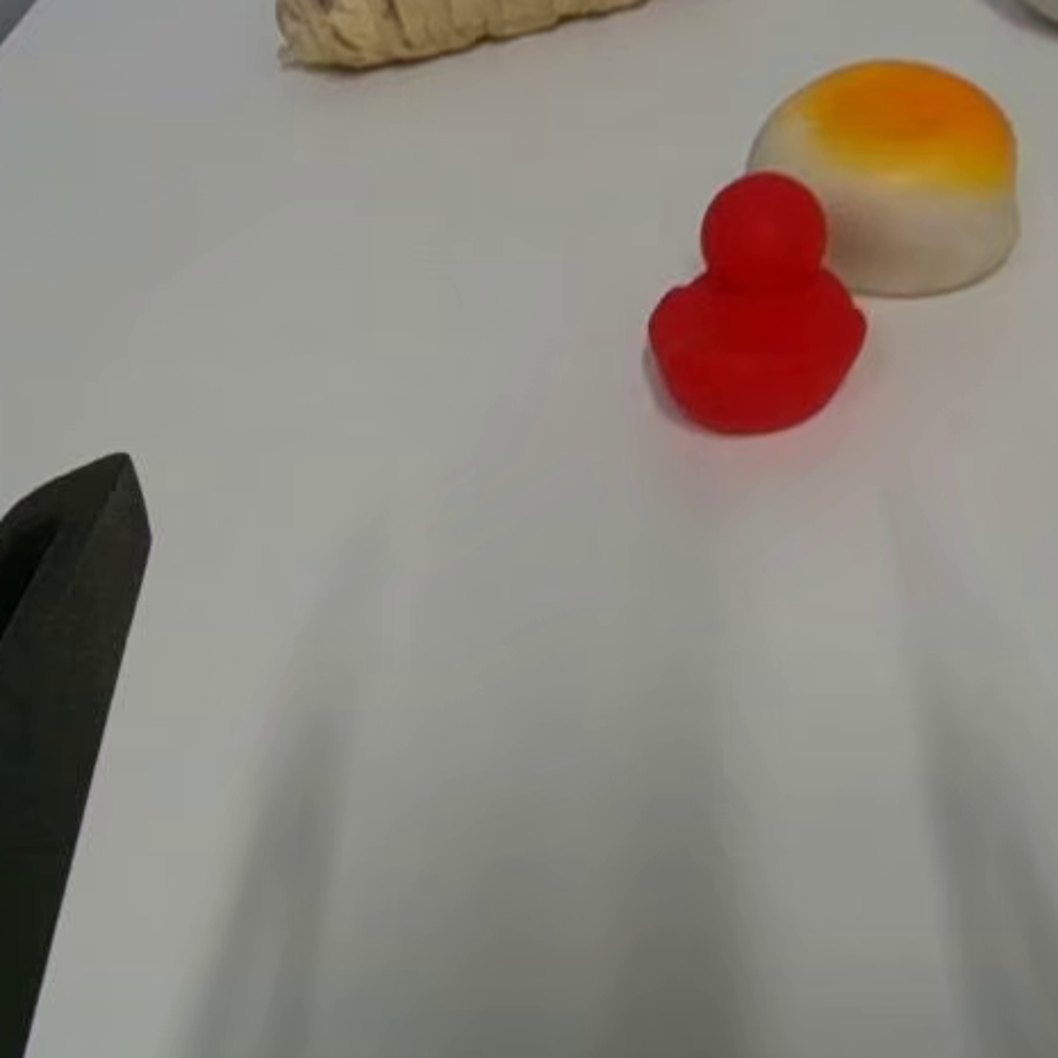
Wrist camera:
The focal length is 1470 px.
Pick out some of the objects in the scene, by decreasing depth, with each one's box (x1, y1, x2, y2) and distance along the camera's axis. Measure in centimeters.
1. yellow and white bun: [749, 61, 1019, 296], 32.2 cm
2. red toy: [648, 171, 867, 435], 30.0 cm

